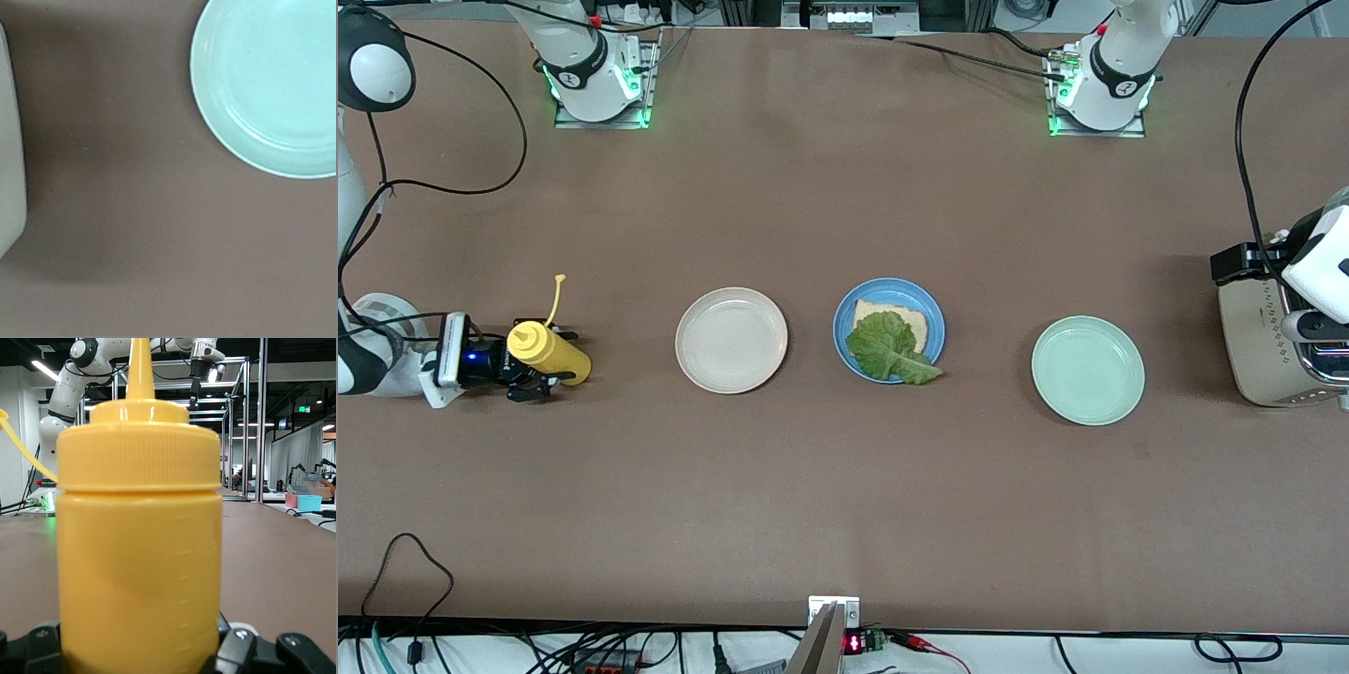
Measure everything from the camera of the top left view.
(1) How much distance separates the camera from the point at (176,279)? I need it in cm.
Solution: The camera is 61.9 centimetres from the point at (176,279).
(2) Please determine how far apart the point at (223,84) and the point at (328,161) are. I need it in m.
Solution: approx 0.117 metres
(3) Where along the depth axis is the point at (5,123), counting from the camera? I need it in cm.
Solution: 53.3 centimetres, roughly.
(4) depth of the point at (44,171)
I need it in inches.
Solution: Roughly 23.5 inches from the viewpoint.
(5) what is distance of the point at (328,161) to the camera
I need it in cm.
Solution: It's 53.5 centimetres away.
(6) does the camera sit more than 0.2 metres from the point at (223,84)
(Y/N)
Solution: Y
